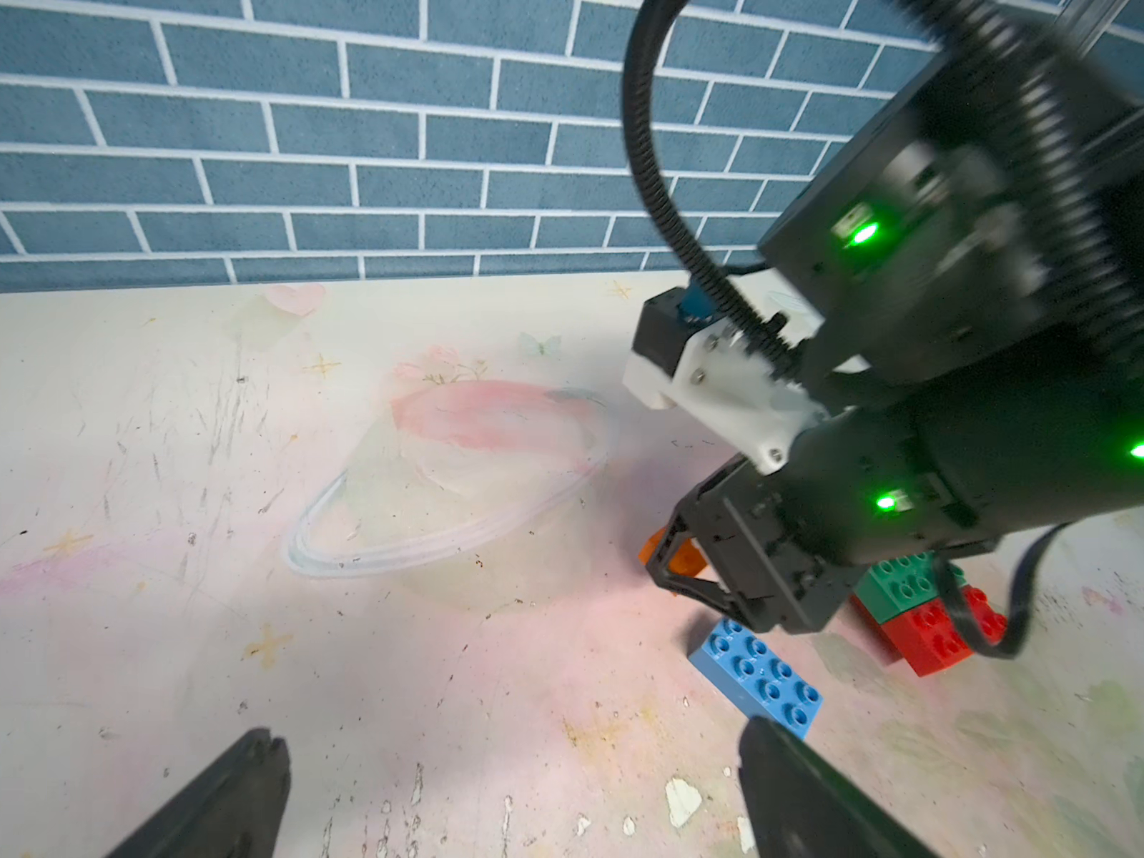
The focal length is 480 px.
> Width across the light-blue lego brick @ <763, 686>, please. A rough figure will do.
The true width of the light-blue lego brick @ <763, 686> is 0.03m.
